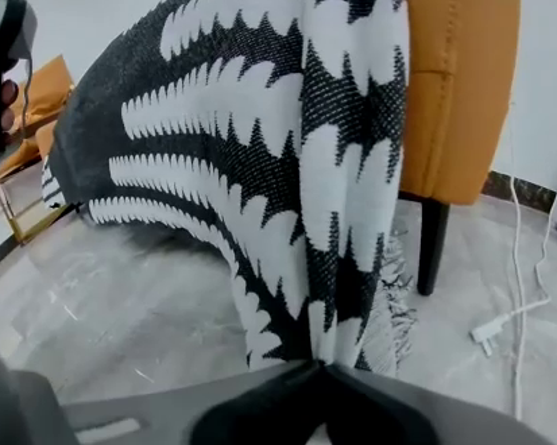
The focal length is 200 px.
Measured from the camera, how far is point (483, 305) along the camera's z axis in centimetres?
18.2

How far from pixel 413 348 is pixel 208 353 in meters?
0.23

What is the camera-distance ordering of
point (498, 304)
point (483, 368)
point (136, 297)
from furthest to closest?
1. point (136, 297)
2. point (498, 304)
3. point (483, 368)

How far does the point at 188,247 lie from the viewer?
0.39 metres

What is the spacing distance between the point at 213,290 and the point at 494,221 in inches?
27.25

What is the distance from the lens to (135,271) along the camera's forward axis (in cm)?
35.1

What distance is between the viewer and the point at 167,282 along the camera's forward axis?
0.31 metres

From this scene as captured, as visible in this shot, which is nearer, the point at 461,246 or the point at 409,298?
the point at 409,298

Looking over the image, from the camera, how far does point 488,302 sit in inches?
7.17

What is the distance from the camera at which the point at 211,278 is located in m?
0.30

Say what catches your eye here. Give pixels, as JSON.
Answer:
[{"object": "sofa", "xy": [456, 54]}, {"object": "blanket", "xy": [281, 150]}]

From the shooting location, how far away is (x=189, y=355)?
0.633 feet

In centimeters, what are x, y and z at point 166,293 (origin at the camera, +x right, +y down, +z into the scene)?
(-17.2, 9.9, 28.6)

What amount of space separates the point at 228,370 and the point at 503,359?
1.050 feet

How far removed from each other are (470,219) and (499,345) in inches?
15.53

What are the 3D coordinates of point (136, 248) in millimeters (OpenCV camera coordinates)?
(-317, 46, 426)

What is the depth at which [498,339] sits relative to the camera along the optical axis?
0.13m

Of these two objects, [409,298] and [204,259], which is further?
[204,259]
